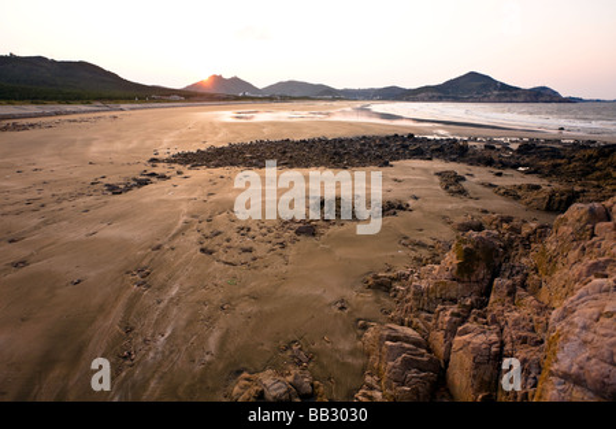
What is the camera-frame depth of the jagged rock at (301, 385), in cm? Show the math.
Opposite edges: (291, 368), (311, 396)
True size parallel to the image plane ~ 38.1 cm
Size in pixels = sqrt((311 - 291)**2 + (396 - 368)**2) = 34 px
Focal length ~ 290 px
Distance = focal length * true size / size in pixels = 290 * 38.1 / 34 = 325.0 cm
